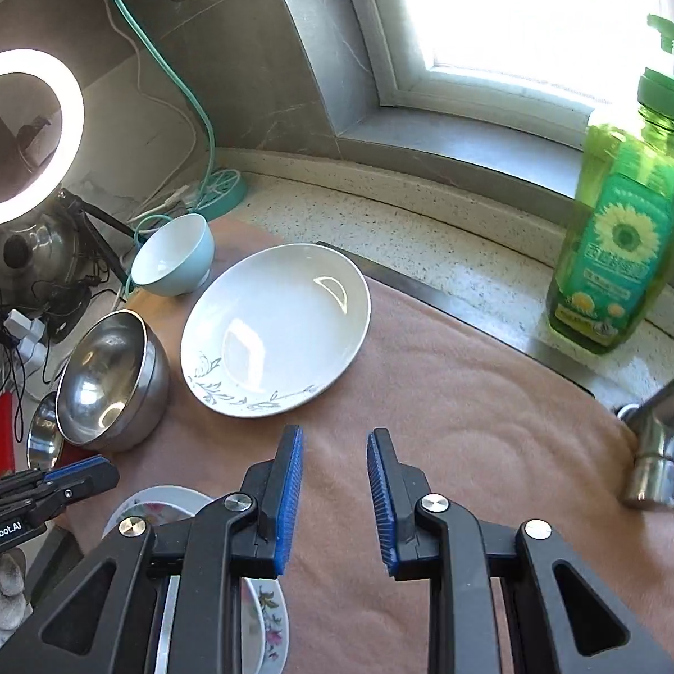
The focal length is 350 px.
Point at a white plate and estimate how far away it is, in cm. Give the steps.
Position in the image: (278, 327)
Endpoints: (190, 388), (359, 271)
Size in the image = sqrt((359 - 190)^2 + (388 - 271)^2) = 206 px
Real size: about 17.9 cm
Depth = focal length * real size / size in the image = 350 * 17.9 / 206 = 30.4 cm
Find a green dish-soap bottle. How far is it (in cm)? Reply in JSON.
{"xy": [606, 271], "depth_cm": 18.2}
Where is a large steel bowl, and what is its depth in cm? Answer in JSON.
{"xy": [113, 385], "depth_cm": 30.9}
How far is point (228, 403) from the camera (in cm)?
27.7
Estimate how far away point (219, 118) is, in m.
0.503
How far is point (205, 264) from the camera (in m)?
0.363
